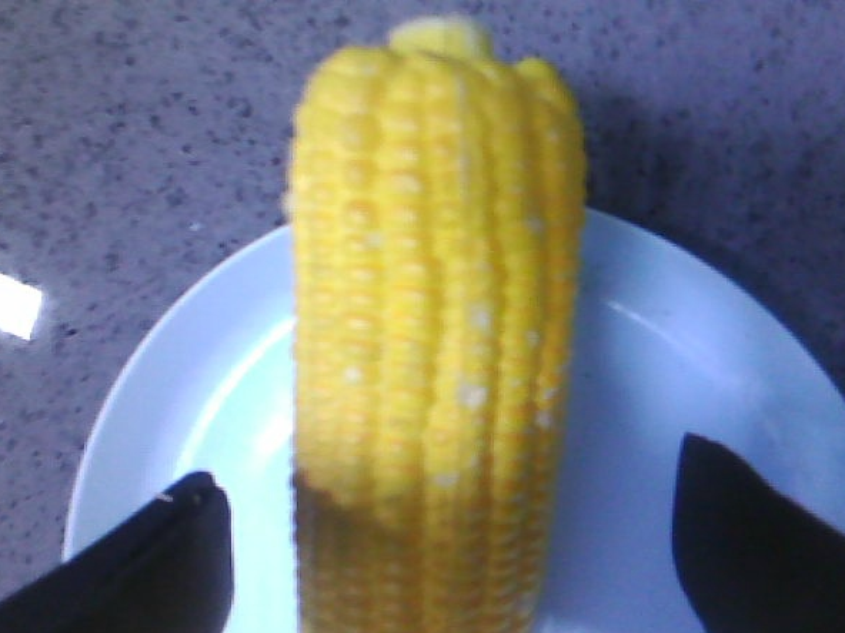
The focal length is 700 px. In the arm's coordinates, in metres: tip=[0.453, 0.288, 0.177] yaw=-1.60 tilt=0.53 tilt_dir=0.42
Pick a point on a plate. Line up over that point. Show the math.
Plate: at (678, 355)
Spot straight below the gripper: (461, 518)
Offset right in the picture ≈ 0.038 m
Offset up in the picture ≈ 0.028 m
Picture right, in the arm's axes = (cos(yaw), sin(yaw)) = (cos(-1.60), sin(-1.60)) = (-0.029, -1.000)
Picture up, in the arm's axes = (-sin(yaw), cos(yaw)) = (1.000, -0.029)
Move = offset right × picture right + offset up × picture up = 0.038 × (-0.029, -1.000) + 0.028 × (1.000, -0.029) = (0.027, -0.039) m
Goal = tip + move = (0.453, 0.288) + (0.027, -0.039) = (0.480, 0.249) m
Length of the move = √(0.027² + (-0.039)²) = 0.047 m
Lined up before moving (within 0.02 m)? 0.047 ≥ 0.02, so no
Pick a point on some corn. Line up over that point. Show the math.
Corn: at (437, 203)
Spot straight below the gripper: (461, 518)
Offset right in the picture ≈ 0.004 m
Offset up in the picture ≈ 0.047 m
Picture right, in the arm's axes = (cos(yaw), sin(yaw)) = (cos(-1.60), sin(-1.60)) = (-0.029, -1.000)
Picture up, in the arm's axes = (-sin(yaw), cos(yaw)) = (1.000, -0.029)
Move = offset right × picture right + offset up × picture up = 0.004 × (-0.029, -1.000) + 0.047 × (1.000, -0.029) = (0.047, -0.005) m
Goal = tip + move = (0.453, 0.288) + (0.047, -0.005) = (0.500, 0.283) m
Length of the move = √(0.047² + (-0.005)²) = 0.047 m
Lined up before moving (within 0.02 m)? 0.047 ≥ 0.02, so no
